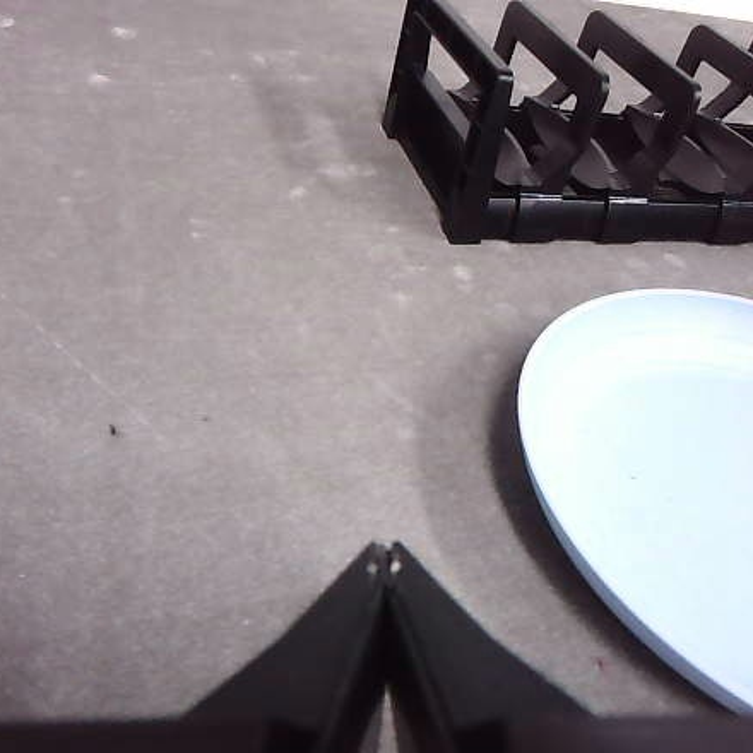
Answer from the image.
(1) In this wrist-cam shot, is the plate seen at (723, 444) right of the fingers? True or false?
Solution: true
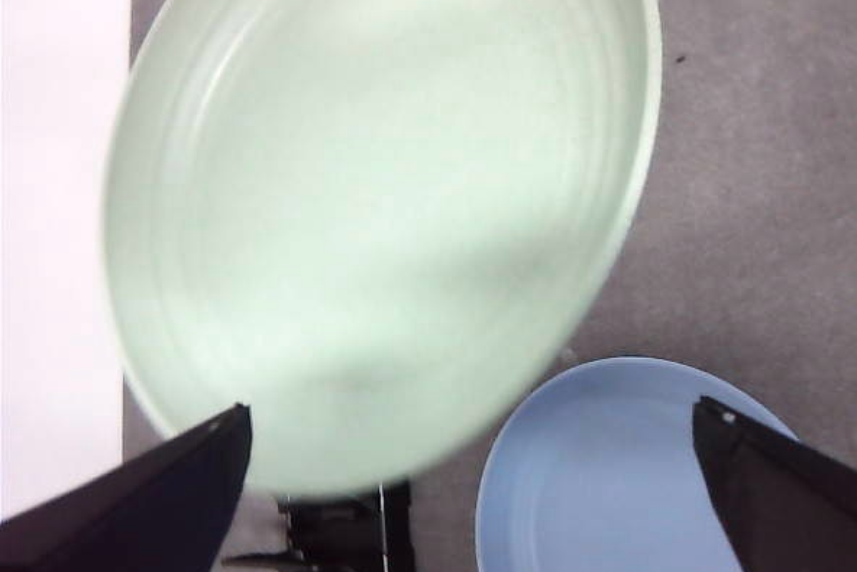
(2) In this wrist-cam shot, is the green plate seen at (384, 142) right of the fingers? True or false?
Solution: false
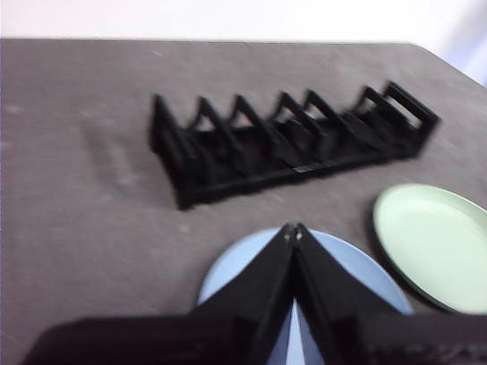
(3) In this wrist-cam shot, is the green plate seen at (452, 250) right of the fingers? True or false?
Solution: true
